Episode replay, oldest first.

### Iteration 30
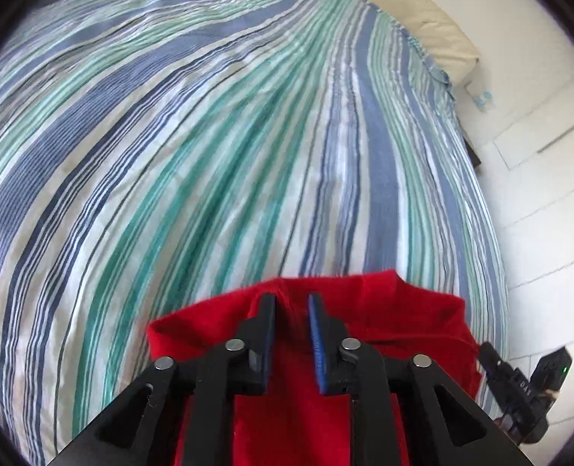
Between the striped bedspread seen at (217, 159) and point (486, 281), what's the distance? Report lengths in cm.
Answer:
~49.4 cm
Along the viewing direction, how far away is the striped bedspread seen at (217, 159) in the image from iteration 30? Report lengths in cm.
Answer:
~16.7 cm

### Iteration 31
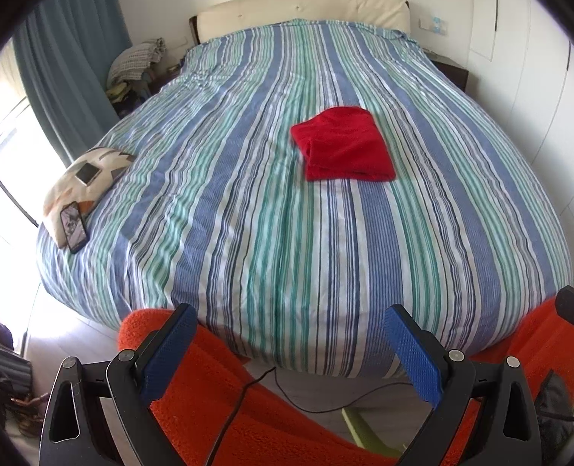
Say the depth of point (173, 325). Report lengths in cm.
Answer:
~8.9 cm
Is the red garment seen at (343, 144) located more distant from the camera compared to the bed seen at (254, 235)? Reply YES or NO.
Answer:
YES
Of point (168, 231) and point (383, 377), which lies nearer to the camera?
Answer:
Point (383, 377)
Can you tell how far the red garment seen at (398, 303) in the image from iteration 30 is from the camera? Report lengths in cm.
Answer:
~17.0 cm
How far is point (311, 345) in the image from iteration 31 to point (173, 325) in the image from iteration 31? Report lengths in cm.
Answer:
~27.2 cm
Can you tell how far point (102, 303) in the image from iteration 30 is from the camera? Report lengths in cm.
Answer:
~9.8 cm
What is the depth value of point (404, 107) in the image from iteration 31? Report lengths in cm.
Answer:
~57.7 cm
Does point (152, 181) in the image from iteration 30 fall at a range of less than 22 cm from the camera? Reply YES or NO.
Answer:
YES
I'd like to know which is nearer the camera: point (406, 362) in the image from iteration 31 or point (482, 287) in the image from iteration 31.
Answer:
Point (406, 362) in the image from iteration 31
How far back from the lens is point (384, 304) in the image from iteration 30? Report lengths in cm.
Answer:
~16.4 cm
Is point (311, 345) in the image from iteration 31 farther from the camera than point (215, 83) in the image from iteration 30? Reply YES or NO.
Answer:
YES
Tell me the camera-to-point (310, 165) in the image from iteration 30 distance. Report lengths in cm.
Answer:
~21.1 cm
